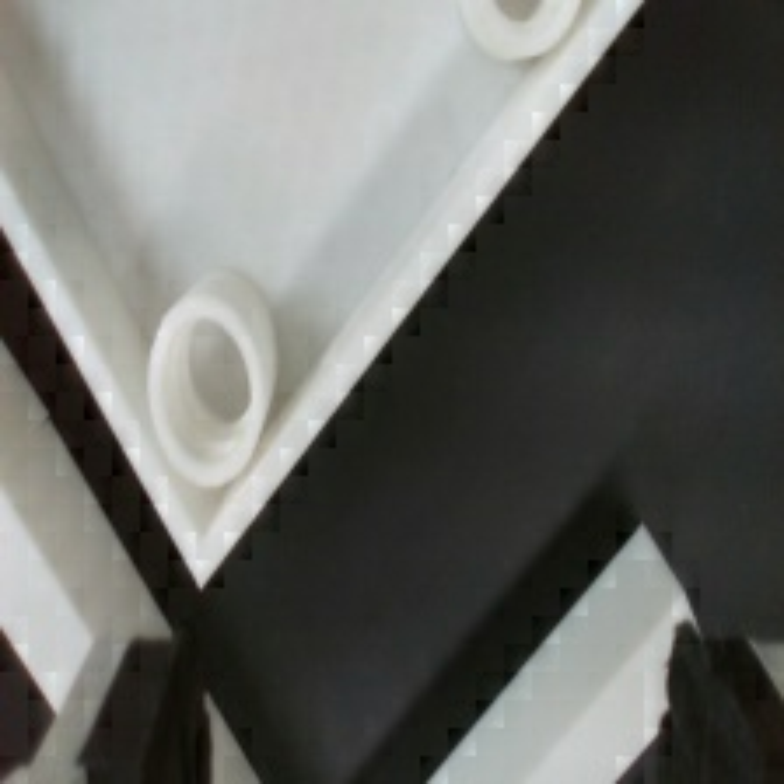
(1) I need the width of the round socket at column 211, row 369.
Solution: 36 mm
